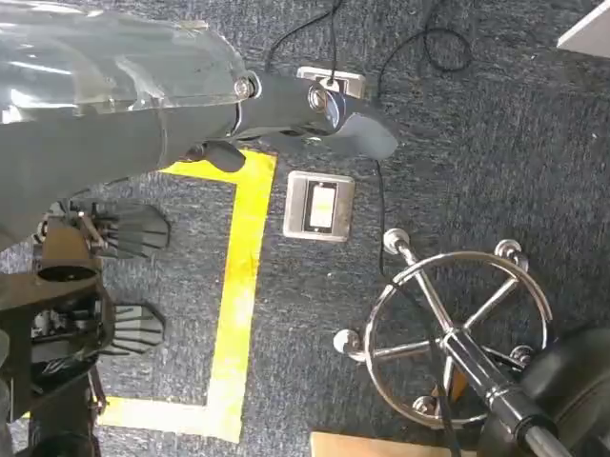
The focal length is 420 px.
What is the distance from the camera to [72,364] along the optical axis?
13.15 inches

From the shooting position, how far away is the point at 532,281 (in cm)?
66.3

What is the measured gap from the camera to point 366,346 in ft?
2.196

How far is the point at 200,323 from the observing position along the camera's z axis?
0.755 meters

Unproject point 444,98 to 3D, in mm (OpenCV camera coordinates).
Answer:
(239, -223, 716)

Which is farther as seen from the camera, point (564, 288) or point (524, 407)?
point (564, 288)

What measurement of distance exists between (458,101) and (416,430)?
0.625m

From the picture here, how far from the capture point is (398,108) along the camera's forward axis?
0.713 meters

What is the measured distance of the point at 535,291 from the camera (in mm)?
668

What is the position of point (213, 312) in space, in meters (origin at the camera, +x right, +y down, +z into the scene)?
(-0.167, 0.155, 0.754)

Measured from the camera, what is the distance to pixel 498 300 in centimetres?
68.5

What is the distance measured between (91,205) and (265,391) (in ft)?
1.529

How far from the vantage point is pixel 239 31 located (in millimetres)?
687

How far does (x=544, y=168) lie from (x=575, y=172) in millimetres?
57

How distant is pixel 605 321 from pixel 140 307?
2.836 ft

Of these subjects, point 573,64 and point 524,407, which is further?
point 573,64

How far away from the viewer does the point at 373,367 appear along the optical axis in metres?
0.672

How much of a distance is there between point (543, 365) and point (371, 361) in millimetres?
248

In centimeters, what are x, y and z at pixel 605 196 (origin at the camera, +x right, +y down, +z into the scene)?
(54.1, -5.8, 75.6)

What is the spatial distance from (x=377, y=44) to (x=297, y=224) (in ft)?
1.092
